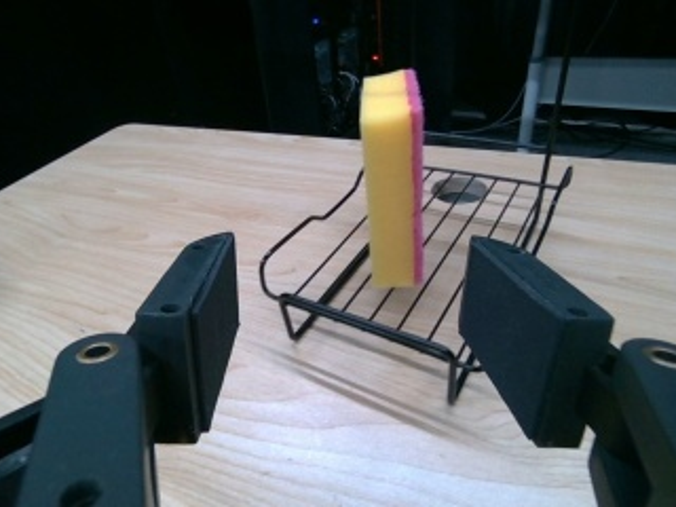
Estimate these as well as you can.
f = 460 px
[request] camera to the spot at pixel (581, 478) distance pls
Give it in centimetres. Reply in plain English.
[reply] Estimated at 21.7 cm.
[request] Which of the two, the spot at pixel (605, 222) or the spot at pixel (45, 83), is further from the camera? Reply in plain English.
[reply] The spot at pixel (45, 83) is more distant.
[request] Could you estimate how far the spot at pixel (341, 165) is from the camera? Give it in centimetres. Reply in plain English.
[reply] 49.7 cm, roughly.
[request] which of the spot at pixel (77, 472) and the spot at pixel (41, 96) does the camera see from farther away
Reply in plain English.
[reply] The spot at pixel (41, 96) lies farther out.
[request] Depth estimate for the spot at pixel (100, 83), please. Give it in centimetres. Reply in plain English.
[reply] About 115.6 cm from the camera.
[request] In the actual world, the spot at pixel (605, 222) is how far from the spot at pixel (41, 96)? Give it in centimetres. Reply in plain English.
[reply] About 116.3 cm apart.
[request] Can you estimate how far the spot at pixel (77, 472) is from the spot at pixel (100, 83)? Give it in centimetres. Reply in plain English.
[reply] I'd say 134.2 cm.
